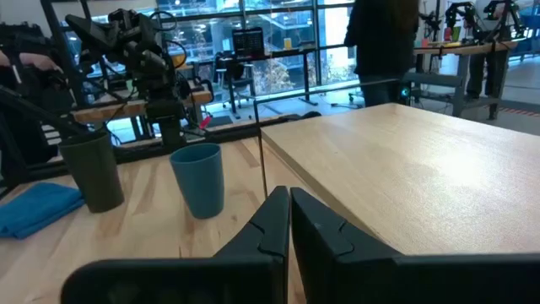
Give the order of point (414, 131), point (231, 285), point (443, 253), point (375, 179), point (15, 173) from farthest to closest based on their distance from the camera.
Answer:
1. point (15, 173)
2. point (414, 131)
3. point (375, 179)
4. point (443, 253)
5. point (231, 285)

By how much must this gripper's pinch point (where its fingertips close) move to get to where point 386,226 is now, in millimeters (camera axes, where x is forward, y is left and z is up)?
(31, -50, -20)

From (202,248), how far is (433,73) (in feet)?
12.252

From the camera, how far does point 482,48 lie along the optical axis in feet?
9.722

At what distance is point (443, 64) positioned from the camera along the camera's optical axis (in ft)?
10.976

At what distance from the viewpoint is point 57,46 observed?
1902 millimetres

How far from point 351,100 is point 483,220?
15.891 ft

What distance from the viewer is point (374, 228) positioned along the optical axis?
13.8 centimetres

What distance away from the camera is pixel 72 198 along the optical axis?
512 mm

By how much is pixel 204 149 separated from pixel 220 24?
4610 mm

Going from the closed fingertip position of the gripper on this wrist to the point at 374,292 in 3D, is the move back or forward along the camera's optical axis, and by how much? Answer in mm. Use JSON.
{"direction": "back", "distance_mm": 64}

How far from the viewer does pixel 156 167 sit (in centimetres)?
65.2

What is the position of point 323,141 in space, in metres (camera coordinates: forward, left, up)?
(0.266, -0.053, 0.010)

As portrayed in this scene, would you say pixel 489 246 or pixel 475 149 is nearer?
pixel 489 246

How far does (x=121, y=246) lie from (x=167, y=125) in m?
0.390

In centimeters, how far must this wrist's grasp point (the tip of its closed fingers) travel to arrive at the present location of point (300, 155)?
13.1

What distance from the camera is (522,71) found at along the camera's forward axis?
392.7cm

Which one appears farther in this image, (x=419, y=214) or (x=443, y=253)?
(x=419, y=214)

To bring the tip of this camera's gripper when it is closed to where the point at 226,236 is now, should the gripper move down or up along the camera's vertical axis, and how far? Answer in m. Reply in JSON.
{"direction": "down", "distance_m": 0.099}

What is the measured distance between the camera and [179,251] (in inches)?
14.43

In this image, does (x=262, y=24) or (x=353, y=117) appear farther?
(x=262, y=24)

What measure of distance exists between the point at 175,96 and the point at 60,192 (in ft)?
1.051

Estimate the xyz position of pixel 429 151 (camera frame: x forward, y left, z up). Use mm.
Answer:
(219, -129, 0)

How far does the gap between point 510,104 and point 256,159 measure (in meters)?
4.362

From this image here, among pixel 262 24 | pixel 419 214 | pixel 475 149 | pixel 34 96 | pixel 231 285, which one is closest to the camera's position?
pixel 231 285

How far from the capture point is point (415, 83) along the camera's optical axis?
11.676 ft

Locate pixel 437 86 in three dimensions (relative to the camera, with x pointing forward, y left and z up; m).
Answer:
(3.589, -2.222, 0.855)
